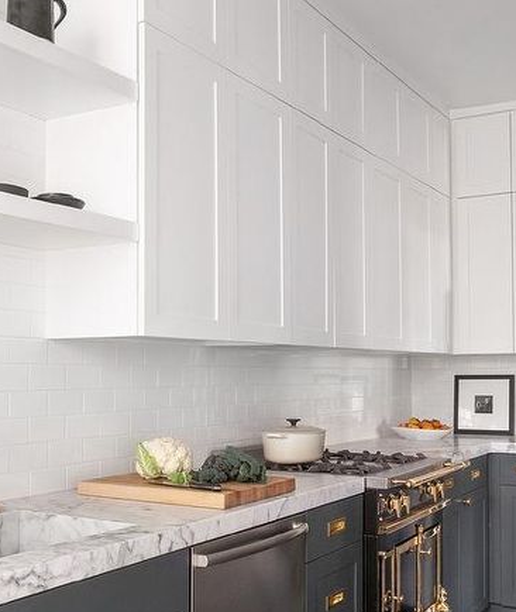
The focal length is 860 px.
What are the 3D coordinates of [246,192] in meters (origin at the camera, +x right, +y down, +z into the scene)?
(-0.04, -0.39, 2.97)

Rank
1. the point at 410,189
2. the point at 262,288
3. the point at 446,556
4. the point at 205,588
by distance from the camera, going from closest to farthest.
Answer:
the point at 205,588 < the point at 262,288 < the point at 446,556 < the point at 410,189

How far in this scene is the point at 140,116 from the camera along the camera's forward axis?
2.49 metres

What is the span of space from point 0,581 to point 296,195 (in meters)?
2.11

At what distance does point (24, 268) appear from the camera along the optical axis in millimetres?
2580

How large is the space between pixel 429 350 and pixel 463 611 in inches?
53.3

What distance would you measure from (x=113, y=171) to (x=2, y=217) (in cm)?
48

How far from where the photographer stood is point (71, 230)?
2.29 meters

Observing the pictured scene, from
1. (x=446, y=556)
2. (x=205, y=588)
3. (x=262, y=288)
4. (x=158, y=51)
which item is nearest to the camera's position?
(x=205, y=588)

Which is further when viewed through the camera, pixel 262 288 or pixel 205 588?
pixel 262 288

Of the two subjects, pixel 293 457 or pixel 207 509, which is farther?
pixel 293 457

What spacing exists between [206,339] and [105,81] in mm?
825

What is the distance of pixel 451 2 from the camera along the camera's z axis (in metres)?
3.65

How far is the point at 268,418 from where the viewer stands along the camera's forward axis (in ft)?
12.5

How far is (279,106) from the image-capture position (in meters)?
3.20

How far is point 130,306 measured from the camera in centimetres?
244

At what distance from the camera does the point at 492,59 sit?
4323mm

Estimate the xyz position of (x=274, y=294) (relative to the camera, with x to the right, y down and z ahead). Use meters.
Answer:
(0.06, -0.04, 3.12)

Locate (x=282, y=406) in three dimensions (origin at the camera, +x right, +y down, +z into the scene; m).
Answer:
(0.11, 0.46, 3.93)

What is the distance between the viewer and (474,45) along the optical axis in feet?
13.6

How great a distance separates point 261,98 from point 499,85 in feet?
6.88

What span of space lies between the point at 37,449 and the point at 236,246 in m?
0.93

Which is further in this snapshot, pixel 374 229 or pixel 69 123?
pixel 374 229
